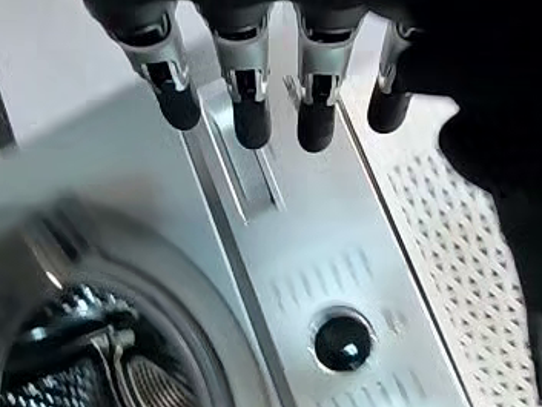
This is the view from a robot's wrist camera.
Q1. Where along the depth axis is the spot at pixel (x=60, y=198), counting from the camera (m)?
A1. About 0.438 metres from the camera.

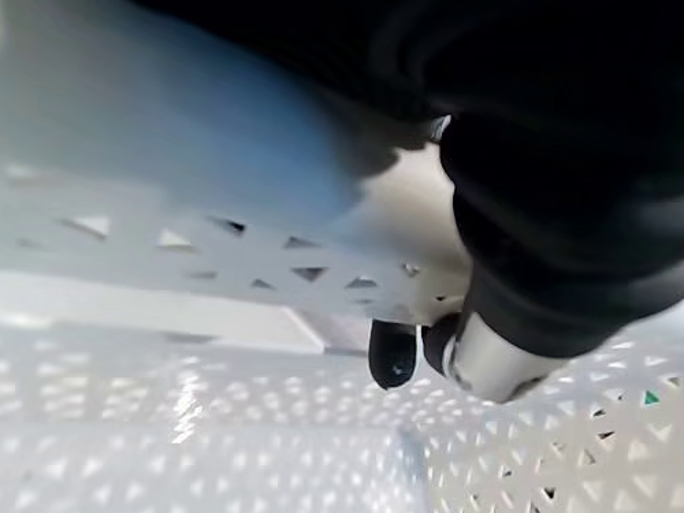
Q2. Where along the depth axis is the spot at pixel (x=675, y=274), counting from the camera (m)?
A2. About 0.058 metres from the camera.

